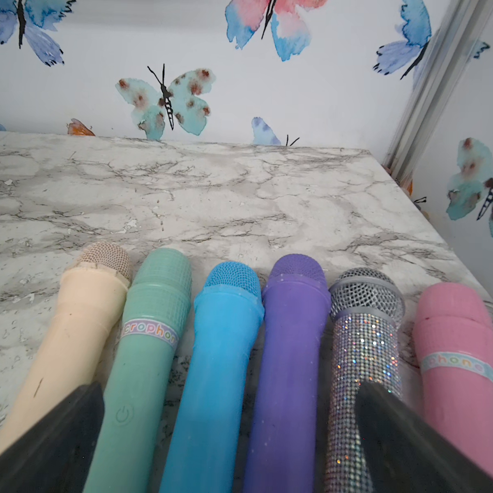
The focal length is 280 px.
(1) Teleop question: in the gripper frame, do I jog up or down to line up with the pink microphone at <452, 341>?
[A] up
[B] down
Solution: [B]
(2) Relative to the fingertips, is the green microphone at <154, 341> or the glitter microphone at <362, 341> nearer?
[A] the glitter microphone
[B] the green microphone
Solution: [B]
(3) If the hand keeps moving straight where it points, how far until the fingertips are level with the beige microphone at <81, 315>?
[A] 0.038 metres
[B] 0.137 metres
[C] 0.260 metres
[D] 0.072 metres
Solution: [D]
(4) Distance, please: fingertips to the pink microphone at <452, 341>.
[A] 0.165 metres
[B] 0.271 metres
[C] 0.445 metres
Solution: [A]
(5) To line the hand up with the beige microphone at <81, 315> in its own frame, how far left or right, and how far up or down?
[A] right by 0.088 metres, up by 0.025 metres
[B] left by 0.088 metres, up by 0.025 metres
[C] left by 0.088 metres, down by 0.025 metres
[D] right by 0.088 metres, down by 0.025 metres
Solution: [C]
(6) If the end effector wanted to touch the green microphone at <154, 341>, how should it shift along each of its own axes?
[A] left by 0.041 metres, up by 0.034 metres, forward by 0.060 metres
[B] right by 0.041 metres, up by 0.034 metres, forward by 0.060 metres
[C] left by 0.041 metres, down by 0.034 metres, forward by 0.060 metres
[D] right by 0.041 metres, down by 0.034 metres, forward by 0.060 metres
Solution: [C]
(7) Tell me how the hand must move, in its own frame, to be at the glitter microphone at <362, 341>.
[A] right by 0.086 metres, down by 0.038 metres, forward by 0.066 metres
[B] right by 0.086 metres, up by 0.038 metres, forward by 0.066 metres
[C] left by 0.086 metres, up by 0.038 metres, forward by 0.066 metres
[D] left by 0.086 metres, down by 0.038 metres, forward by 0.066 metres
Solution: [A]
